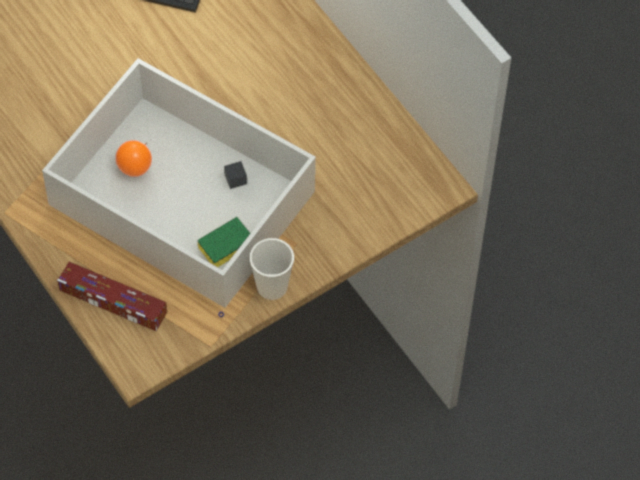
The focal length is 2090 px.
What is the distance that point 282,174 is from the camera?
155.03 inches

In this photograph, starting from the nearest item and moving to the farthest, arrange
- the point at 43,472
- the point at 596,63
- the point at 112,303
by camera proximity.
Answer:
the point at 112,303, the point at 43,472, the point at 596,63

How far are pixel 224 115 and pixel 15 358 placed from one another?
3.723 ft

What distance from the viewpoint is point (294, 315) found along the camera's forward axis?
4.833 m

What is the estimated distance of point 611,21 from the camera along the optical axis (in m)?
5.272

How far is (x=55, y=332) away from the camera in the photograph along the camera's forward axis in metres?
4.803

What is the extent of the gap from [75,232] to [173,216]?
0.184 meters

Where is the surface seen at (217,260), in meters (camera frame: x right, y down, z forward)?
(-0.188, 0.038, 3.818)

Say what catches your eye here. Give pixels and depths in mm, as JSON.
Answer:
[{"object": "cup", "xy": [272, 267], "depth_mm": 3819}, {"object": "sponge", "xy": [223, 242], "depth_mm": 3837}]

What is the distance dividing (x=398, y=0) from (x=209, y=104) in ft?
1.331

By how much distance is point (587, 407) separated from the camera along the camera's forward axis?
4.722m

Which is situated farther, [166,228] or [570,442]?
[570,442]

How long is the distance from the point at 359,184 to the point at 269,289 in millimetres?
309

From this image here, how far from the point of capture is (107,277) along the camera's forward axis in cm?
378.4

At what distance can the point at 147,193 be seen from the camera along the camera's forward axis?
154.37 inches

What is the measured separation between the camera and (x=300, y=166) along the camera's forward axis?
3.873 m

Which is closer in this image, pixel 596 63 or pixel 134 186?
pixel 134 186

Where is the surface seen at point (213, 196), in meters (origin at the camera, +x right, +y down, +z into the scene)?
(-0.200, -0.082, 3.919)
